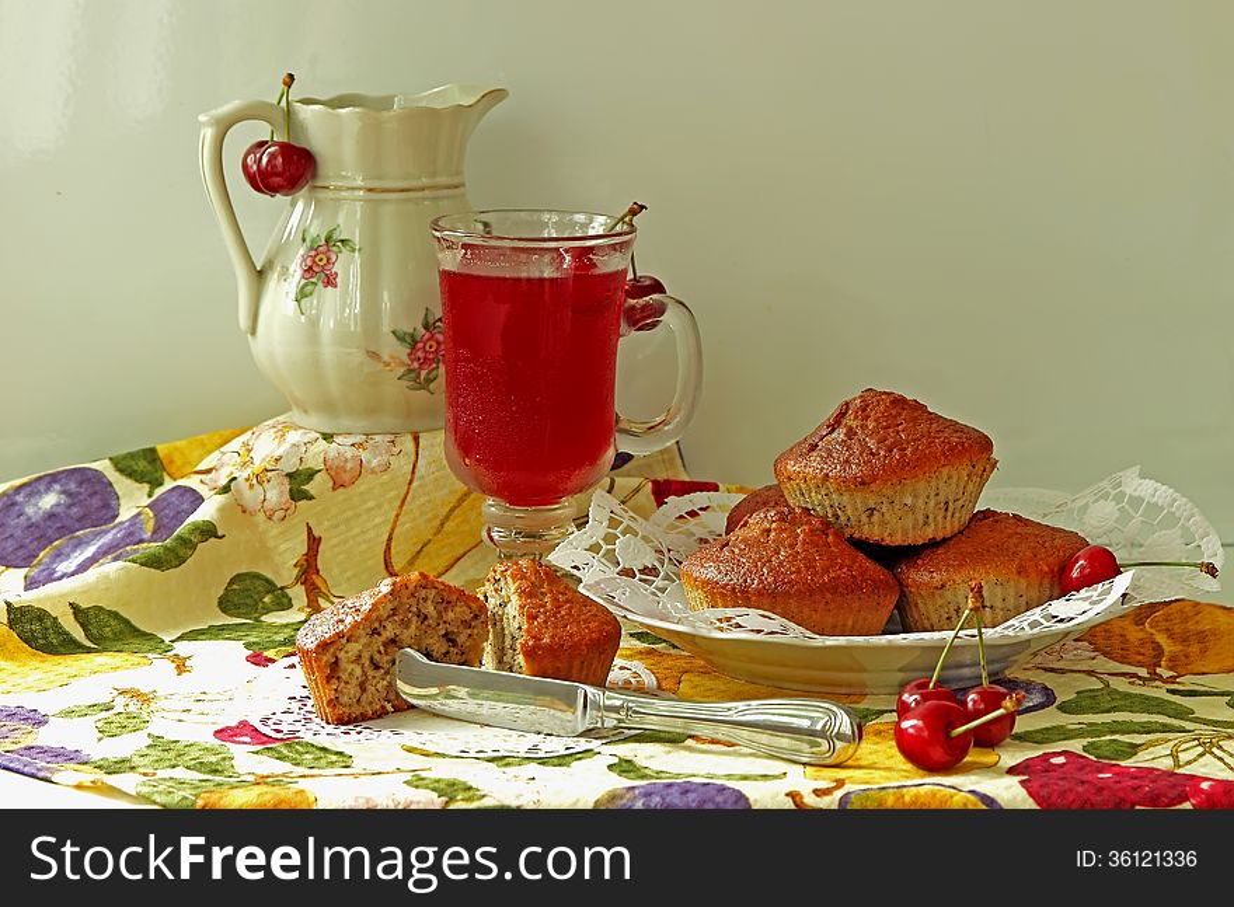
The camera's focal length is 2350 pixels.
Question: how far is the spot at (805, 152) from the cut muffin half at (377, 641) in real life
Roughly is fine. Write numbers in words.
Answer: thirty-five centimetres

Question: What depth does the camera see the muffin on plate at (888, 470) at? Roughly is fine. Write numbers in words.
Answer: eighty-three centimetres

Question: ok so the cut muffin half at (377, 641) and the lace doily at (700, 517), which one is further away from the camera in this shot
Answer: the lace doily

Question: The silver butter knife — depth? Roughly is fine. Write numbers in words.
Answer: seventy-seven centimetres

Question: How far apart, point to point, are the muffin on plate at (888, 470) and the red drink in glass at (544, 365)? Roughly is fine. Write numbers in words.
Answer: thirteen centimetres

Question: For this image, determine the depth of the white ceramic pitcher. Roughly is fine. Write numbers in words.
Answer: ninety-five centimetres

Question: Quick one: depth of the red drink in glass at (544, 365)? Roughly is fine. Write numbers in words.
Answer: eighty-seven centimetres

Question: Please report the distance between the lens and the spot at (1032, 296). Roughly is fine. Write numbers in words.
Answer: one hundred four centimetres

